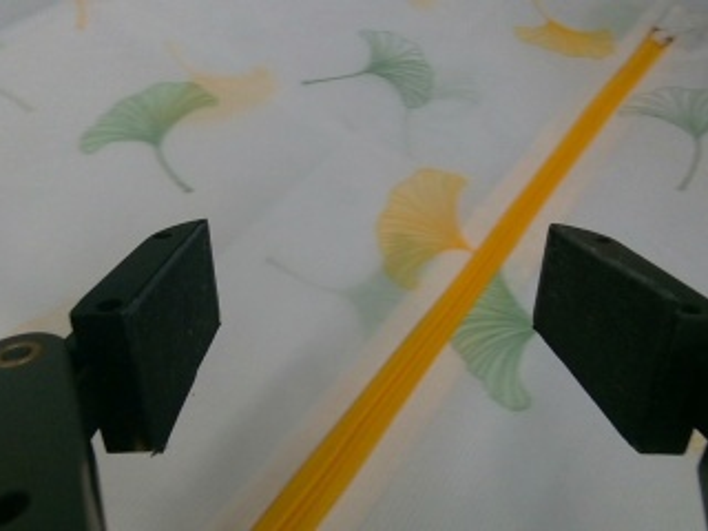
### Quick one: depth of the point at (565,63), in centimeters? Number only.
23.4

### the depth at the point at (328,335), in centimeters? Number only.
15.2

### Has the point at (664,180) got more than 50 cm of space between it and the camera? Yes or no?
no

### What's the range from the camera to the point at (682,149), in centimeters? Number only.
21.1

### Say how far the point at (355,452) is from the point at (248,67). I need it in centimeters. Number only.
17.0

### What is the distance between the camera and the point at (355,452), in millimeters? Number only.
134

